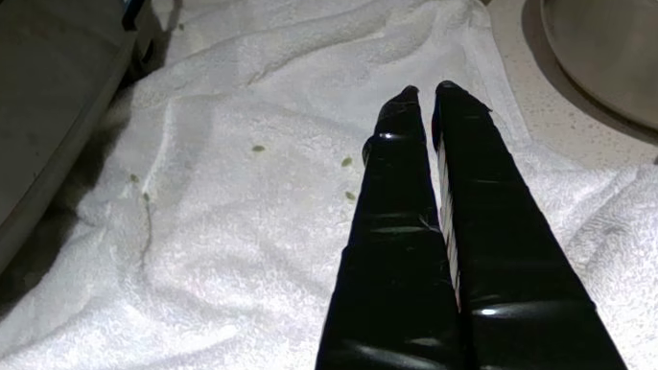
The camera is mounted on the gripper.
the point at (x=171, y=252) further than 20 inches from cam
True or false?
false
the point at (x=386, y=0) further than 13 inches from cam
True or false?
true
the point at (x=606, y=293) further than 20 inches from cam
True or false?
false
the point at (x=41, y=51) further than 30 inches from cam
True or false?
false
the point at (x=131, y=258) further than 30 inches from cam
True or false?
false
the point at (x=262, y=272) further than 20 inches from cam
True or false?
false
